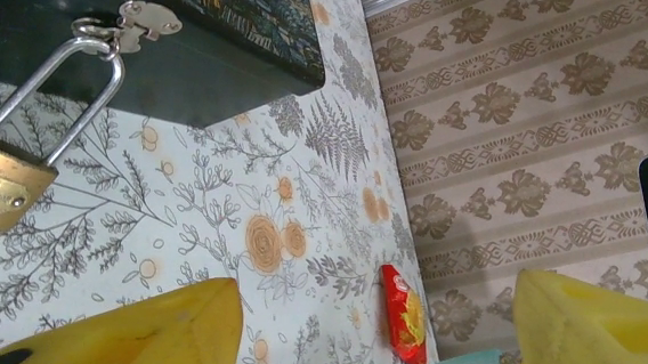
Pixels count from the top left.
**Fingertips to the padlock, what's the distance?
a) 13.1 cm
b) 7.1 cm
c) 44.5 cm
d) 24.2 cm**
a) 13.1 cm

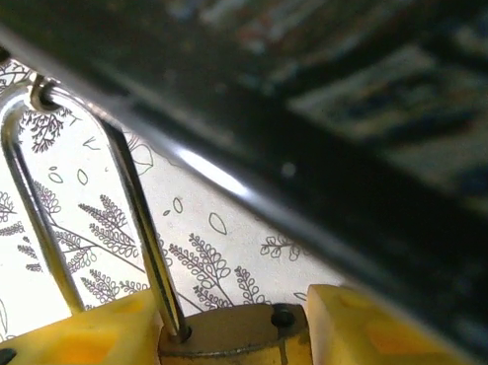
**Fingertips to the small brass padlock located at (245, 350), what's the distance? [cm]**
1.9 cm

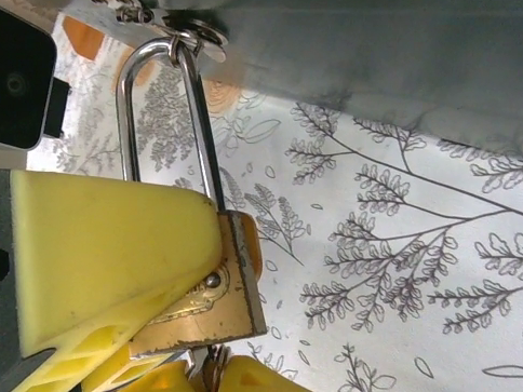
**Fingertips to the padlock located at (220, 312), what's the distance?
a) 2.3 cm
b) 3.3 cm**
a) 2.3 cm

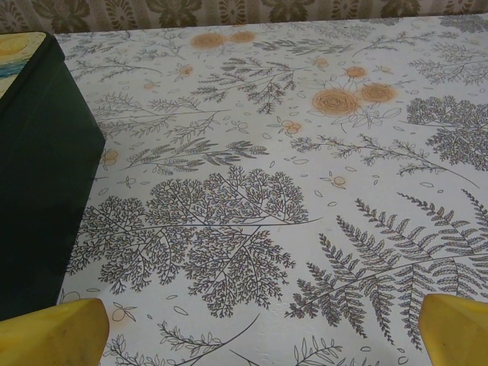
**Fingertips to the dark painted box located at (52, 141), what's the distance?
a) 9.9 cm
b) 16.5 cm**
b) 16.5 cm

